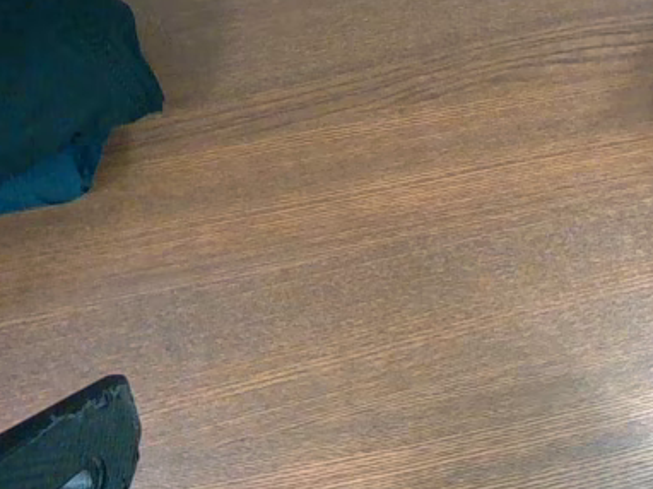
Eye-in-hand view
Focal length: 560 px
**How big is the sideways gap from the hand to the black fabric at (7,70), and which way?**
23.3 centimetres to the left

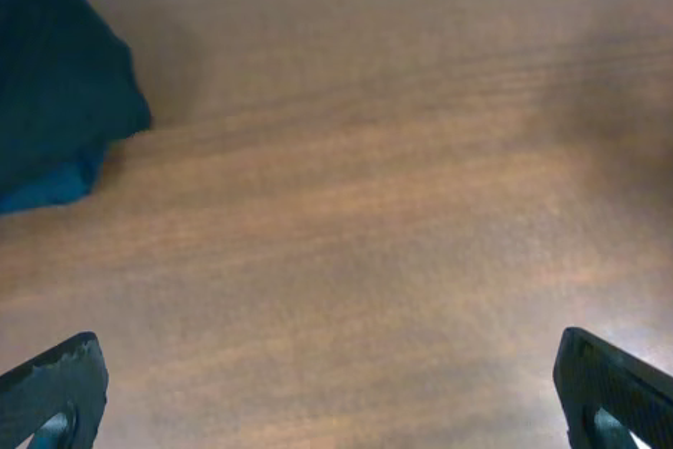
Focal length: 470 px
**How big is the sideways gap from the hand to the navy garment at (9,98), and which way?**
23.1 centimetres to the left

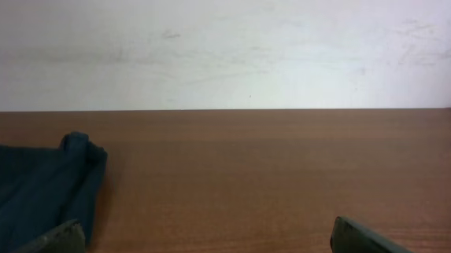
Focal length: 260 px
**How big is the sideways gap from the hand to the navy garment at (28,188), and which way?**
20.2 centimetres to the left

